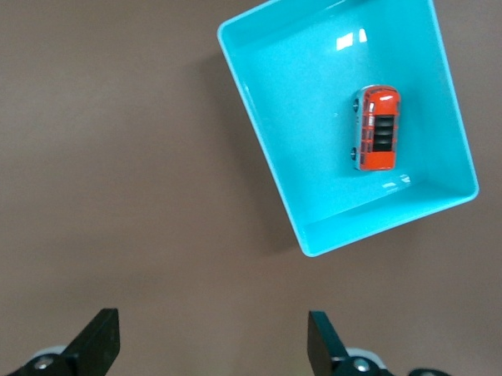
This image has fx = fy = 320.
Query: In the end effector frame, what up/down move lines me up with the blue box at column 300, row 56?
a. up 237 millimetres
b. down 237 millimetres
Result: a. up 237 millimetres
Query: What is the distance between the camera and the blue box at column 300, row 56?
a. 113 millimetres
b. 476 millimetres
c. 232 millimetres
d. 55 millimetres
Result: b. 476 millimetres
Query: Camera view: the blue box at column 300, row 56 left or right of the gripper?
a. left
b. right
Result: b. right
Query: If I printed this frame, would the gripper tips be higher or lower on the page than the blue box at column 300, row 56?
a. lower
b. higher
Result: a. lower
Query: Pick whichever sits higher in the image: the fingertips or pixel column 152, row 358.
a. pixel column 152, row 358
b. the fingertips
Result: b. the fingertips
